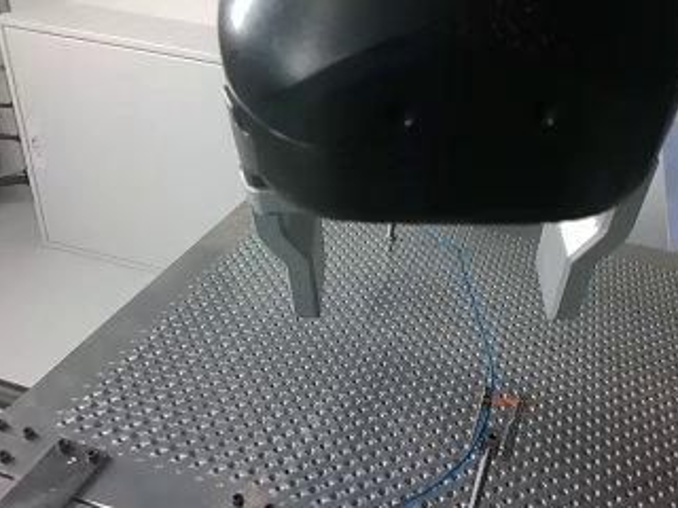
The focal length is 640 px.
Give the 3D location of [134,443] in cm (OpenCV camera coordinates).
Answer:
(-19.1, 17.9, 61.8)

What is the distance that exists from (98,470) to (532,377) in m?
0.462

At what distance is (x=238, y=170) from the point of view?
1799mm

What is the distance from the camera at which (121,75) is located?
176.1 centimetres

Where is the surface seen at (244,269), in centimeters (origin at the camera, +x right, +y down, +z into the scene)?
(-12.8, 2.2, 88.6)

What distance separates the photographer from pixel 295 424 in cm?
64.7

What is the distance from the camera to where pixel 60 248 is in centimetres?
218.2

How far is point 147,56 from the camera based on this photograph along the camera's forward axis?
1.708 metres

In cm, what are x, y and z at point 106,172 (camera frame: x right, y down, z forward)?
(-67.4, -23.7, 195.1)

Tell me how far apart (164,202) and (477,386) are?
1.432m

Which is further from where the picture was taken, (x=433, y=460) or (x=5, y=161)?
(x=5, y=161)

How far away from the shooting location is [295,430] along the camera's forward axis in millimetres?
640

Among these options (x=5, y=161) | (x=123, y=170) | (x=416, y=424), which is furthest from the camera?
(x=5, y=161)

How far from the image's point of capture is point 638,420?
26.65 inches

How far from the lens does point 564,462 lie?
62.1 centimetres

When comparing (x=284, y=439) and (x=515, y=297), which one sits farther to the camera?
(x=515, y=297)

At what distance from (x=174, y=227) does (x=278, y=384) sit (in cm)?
137.3

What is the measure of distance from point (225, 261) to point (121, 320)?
17.3cm

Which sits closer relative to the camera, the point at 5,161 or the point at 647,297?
the point at 647,297

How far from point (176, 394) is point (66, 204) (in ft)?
5.167

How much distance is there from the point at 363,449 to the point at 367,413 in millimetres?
49

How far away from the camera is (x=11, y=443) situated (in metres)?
0.609

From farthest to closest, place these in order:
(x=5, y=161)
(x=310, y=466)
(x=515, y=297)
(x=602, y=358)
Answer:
1. (x=5, y=161)
2. (x=515, y=297)
3. (x=602, y=358)
4. (x=310, y=466)
